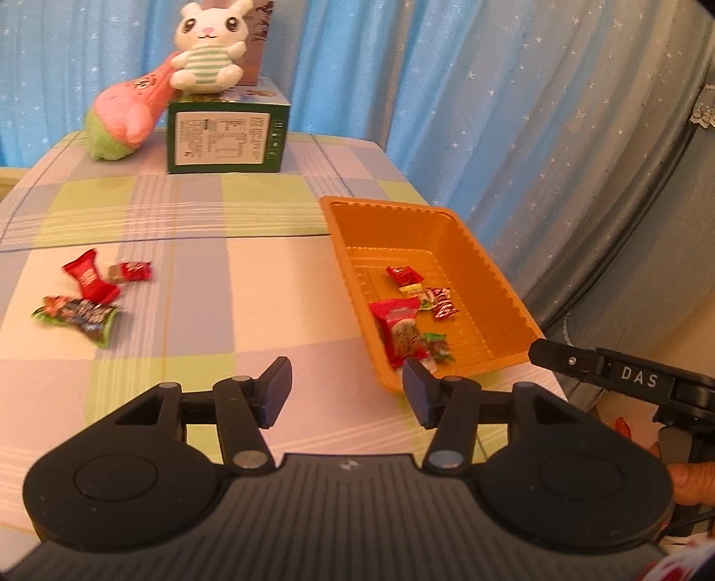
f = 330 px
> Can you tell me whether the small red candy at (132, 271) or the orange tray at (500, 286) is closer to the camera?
Should be the small red candy.
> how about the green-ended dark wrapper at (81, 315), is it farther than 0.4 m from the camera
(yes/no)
no
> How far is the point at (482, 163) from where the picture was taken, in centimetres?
90.7 cm.
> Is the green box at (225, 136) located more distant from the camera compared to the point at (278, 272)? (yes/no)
yes
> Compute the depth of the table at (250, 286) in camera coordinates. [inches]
Maybe 14.5 in.
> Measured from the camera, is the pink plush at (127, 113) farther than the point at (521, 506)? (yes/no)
yes
